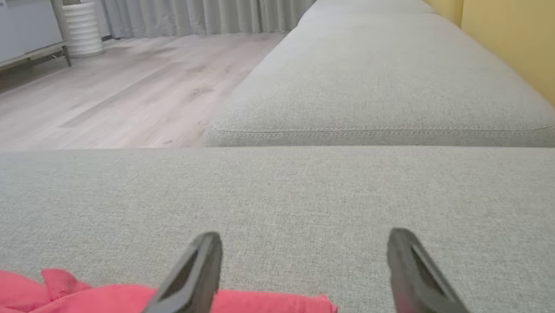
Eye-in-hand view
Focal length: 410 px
Let me know the depth of the spot at 114,221. Roughly 1.0 feet
What depth would a depth sensor at the camera report for the spot at 190,64? Roughly 9.0 feet
Not the pixel distance, the real one: how far is the spot at 448,230 from the spot at 114,221? Roughly 0.8 feet
